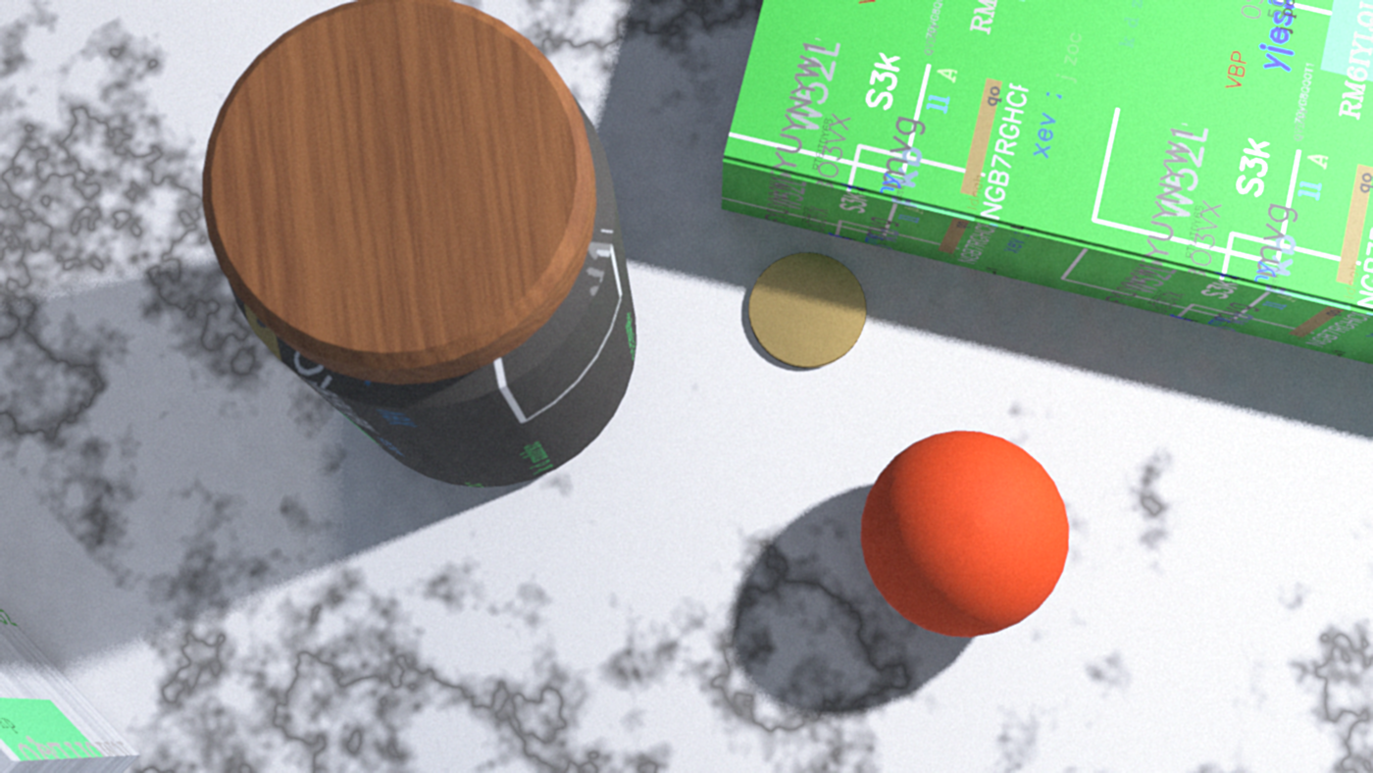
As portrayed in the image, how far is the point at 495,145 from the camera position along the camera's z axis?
0.840ft

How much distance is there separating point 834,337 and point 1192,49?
0.297 ft

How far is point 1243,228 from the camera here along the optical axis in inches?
13.30

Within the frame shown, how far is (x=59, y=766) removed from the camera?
0.313 m

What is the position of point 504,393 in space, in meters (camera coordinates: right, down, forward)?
(-0.028, 0.001, 0.275)

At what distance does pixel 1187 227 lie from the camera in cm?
33.8

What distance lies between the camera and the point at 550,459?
1.131ft

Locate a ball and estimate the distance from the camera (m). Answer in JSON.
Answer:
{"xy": [965, 534], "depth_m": 0.321}

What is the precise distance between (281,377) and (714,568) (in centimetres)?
9.9

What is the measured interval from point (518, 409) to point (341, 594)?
9.1 cm

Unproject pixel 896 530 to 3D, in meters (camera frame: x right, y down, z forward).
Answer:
(0.039, 0.027, 0.327)

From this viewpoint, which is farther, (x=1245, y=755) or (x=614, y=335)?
(x=1245, y=755)

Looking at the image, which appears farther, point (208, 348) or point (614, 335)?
point (208, 348)

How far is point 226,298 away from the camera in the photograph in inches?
14.64

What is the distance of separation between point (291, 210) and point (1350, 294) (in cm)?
20.0

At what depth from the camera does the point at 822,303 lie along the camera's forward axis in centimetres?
36.8

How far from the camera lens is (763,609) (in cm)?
35.8

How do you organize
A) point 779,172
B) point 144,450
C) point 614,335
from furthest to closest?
1. point 144,450
2. point 779,172
3. point 614,335
